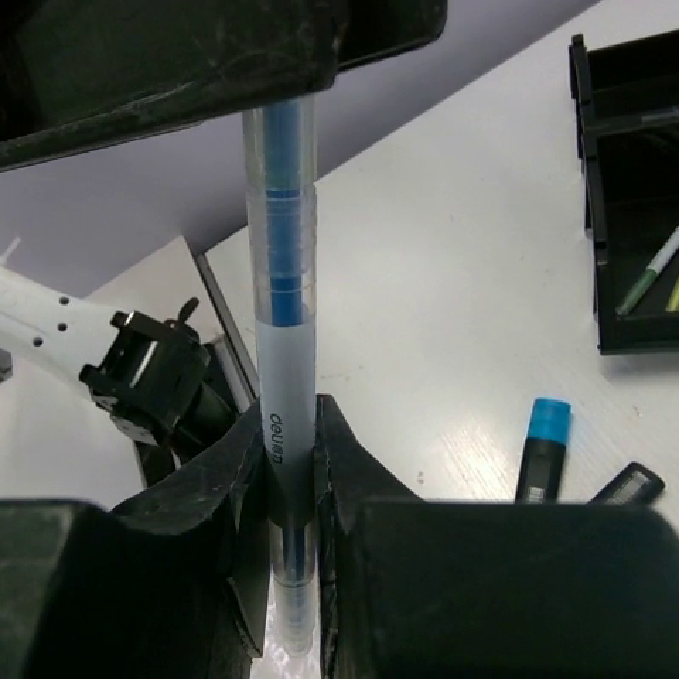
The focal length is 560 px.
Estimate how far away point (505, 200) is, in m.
0.541
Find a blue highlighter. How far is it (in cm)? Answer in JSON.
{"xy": [549, 425], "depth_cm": 39.1}
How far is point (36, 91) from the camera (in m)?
0.090
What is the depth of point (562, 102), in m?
0.585
